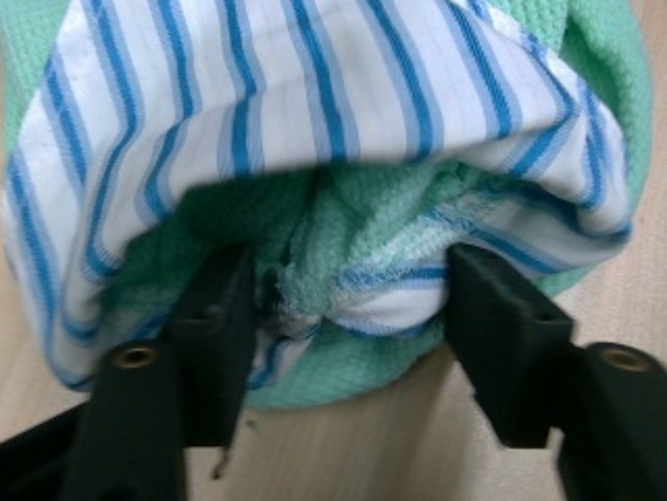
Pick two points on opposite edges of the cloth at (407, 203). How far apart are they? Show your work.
True span: about 11.5 cm
Edges: (5, 203), (632, 203)
Span in pixels = 632 - 5 = 627 px
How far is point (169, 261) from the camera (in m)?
0.092
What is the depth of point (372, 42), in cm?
7.1
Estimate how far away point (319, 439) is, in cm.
10.5
